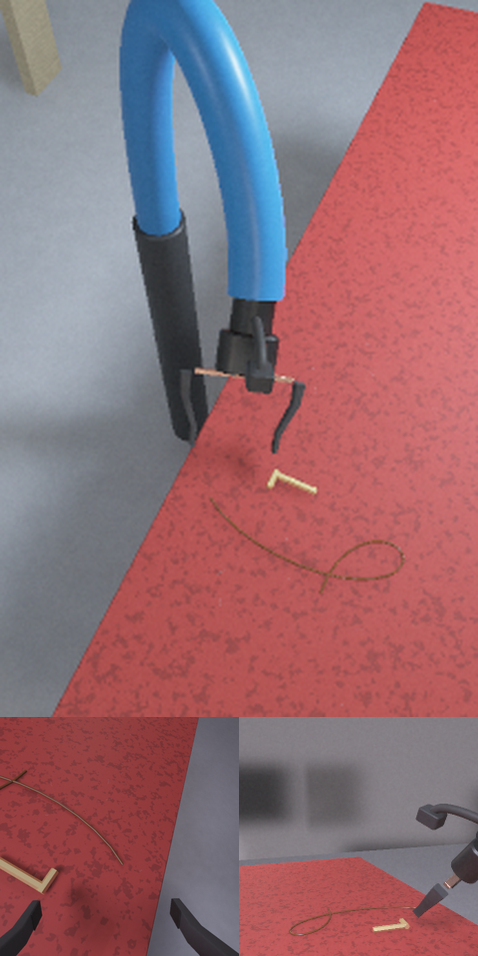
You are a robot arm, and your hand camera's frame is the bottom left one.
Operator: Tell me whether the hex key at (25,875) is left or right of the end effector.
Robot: In the photo, the hex key at (25,875) is found to the left of the gripper.
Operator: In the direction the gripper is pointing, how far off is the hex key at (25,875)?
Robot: The remaining forward travel before the fingers are even with the hex key at (25,875) is 0.03m.
